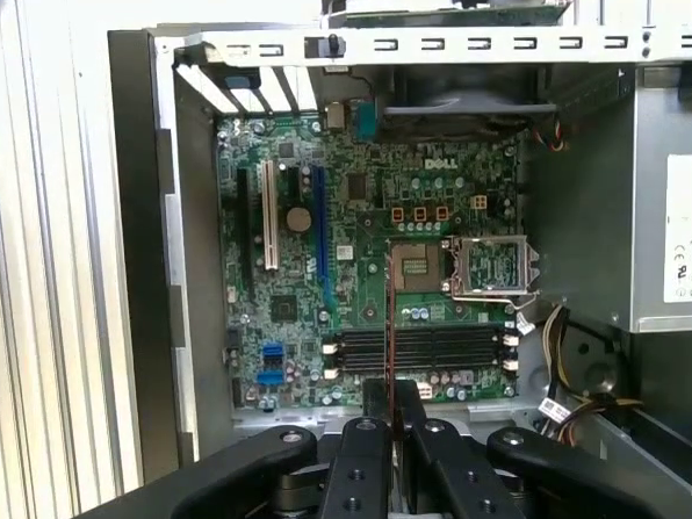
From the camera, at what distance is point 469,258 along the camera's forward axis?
1.254 feet

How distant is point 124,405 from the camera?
40.4cm

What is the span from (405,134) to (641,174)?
0.446 feet

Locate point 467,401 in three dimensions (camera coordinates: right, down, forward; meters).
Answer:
(0.108, 0.126, 0.403)

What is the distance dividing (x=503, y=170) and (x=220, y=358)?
27.6cm

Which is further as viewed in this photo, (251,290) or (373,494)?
(251,290)

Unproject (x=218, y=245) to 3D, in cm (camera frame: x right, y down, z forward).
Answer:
(-10.4, -1.1, 37.7)

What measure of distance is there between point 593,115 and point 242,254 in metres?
0.270

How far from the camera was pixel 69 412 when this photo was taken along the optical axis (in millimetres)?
404

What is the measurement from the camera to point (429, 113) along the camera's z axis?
23.5cm

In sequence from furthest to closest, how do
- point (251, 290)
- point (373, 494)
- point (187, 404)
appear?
point (251, 290), point (187, 404), point (373, 494)

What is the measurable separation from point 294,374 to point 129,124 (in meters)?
0.236

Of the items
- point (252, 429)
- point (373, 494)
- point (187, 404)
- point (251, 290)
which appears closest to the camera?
point (373, 494)

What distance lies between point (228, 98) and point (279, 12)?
0.357 feet

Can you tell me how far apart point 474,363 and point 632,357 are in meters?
0.147

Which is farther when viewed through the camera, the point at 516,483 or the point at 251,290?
the point at 251,290

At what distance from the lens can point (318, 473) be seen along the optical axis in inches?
4.14

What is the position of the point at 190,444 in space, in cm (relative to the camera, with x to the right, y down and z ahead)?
(-8.1, 9.6, 23.8)

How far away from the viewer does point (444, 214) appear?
0.374 meters

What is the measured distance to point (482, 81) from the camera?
23.3cm

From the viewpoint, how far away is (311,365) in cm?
39.0

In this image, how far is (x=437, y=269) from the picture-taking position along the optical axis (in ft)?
1.252

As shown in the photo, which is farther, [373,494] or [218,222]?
[218,222]
